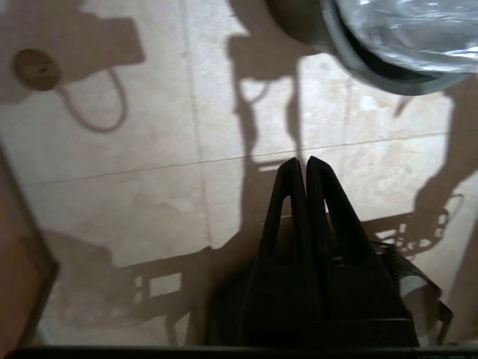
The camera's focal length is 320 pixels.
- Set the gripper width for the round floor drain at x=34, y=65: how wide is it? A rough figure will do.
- ~6 cm
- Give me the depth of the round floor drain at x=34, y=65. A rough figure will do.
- ~49 cm
